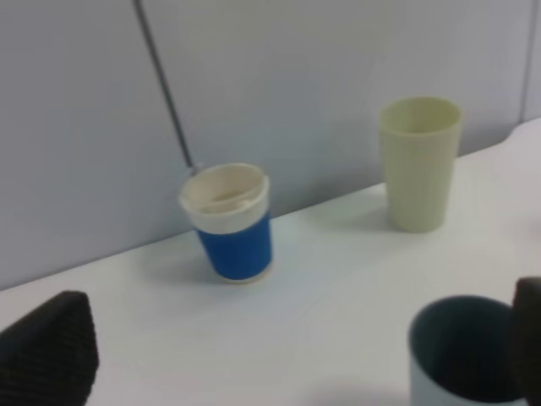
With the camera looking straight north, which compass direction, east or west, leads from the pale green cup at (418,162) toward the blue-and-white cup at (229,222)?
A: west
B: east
A
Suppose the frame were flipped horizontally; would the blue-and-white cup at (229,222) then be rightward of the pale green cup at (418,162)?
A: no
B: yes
B
